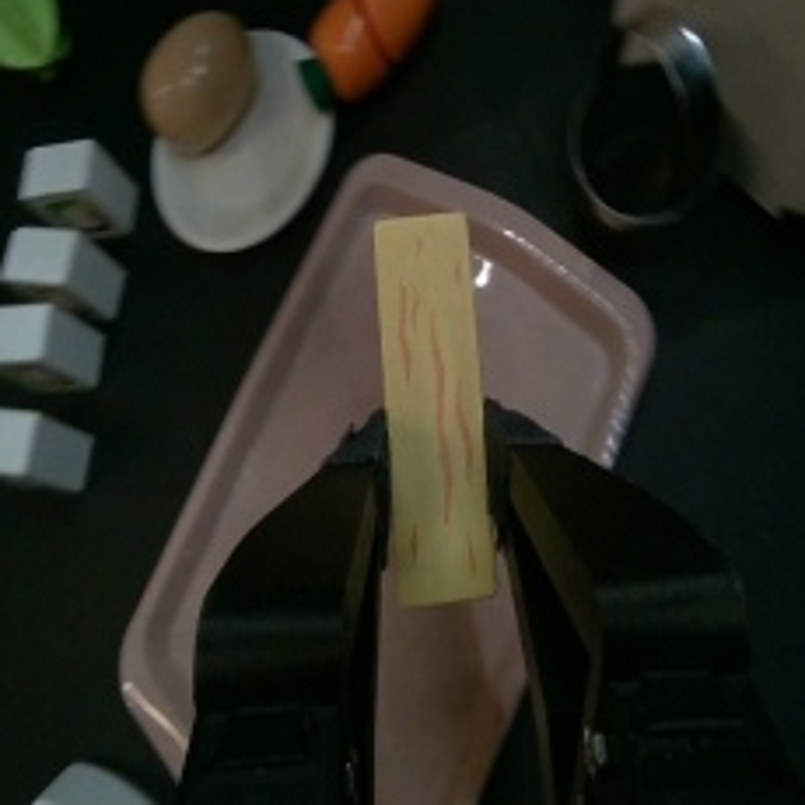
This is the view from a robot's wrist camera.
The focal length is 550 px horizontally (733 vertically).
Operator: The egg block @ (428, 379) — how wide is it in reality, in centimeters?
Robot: That'd be about 2.2 cm.
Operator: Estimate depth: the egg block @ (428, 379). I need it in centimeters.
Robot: Somewhere near 12.9 cm.
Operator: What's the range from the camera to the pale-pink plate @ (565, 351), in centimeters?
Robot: I'd estimate 23.3 cm.
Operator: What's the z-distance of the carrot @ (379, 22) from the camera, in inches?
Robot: Close to 10.4 in.
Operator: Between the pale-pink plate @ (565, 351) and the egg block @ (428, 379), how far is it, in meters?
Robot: Just about 0.121 m.
